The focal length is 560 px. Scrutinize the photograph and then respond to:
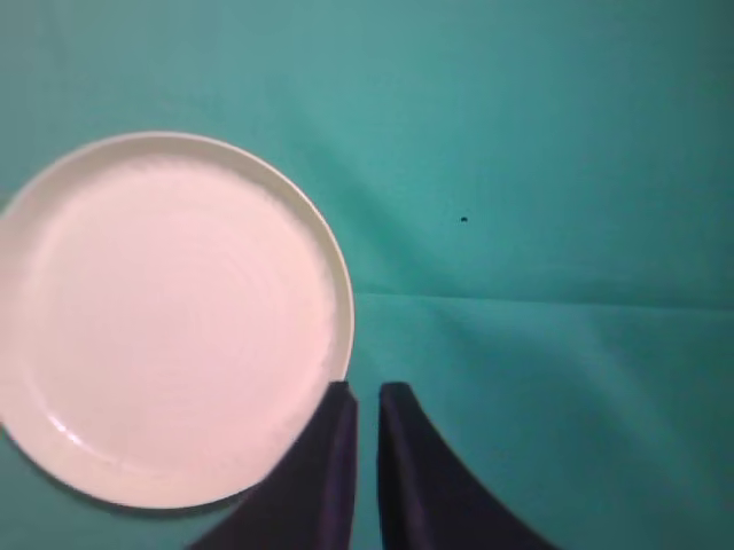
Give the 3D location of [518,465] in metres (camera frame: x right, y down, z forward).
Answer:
(0.085, 0.120, 0.321)

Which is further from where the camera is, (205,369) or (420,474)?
(205,369)

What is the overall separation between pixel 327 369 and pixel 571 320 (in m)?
0.144

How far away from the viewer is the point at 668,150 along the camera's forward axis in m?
0.335

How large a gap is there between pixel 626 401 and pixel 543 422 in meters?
0.050

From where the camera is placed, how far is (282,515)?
0.229 feet

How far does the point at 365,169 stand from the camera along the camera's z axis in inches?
12.81

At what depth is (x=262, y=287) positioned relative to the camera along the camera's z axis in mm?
317

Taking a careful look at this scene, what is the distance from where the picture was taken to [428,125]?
32.8 centimetres

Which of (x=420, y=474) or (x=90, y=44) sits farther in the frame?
(x=90, y=44)

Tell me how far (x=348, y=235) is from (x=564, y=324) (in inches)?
5.35

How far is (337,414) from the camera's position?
0.098 m

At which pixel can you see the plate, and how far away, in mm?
(173,322), 313 mm

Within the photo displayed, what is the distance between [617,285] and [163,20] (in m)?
0.302

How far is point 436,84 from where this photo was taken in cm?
32.9

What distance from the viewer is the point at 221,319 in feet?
1.032

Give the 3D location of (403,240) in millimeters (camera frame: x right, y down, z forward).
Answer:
(19, -8, 325)
